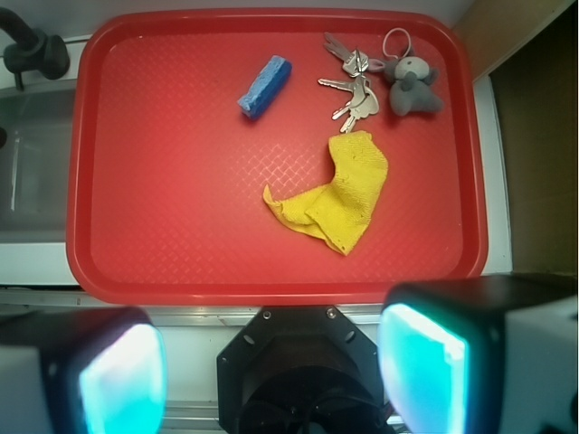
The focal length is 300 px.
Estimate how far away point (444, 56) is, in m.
0.31
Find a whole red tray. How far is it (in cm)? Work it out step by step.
Location: (182, 235)
Edge pixels: (71, 157), (479, 157)
Apparent size = 479 − 71 = 408 px
True size ≈ 41.1 cm
Distance from the camera = focal length × true size / apparent size = 300 × 41.1 / 408 = 30.2 cm
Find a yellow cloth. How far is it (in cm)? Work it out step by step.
Location: (339, 193)
Edge pixels: (292, 230), (386, 161)
Apparent size = √((386 − 292)² + (230 − 161)²) = 117 px
True size ≈ 10.8 cm
Distance from the camera = focal length × true size / apparent size = 300 × 10.8 / 117 = 27.7 cm
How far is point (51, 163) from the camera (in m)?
0.31
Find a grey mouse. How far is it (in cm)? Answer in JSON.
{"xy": [412, 89], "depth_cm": 27.8}
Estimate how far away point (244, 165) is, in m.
0.30
